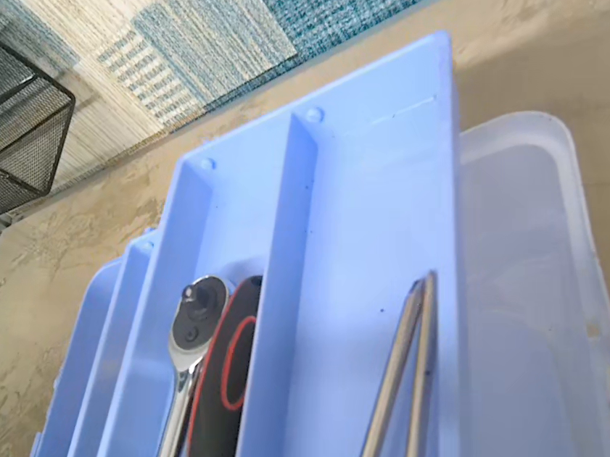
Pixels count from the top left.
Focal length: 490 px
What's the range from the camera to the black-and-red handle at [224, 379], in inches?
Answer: 6.5 in.
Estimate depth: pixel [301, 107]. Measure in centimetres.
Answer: 23.0 cm.
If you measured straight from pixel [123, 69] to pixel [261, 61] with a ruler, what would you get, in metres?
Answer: 0.159 m.
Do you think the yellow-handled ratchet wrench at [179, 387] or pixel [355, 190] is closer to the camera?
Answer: The yellow-handled ratchet wrench at [179, 387].
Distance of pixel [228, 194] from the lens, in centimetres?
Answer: 25.2 cm.
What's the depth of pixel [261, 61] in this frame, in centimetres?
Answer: 51.5 cm.
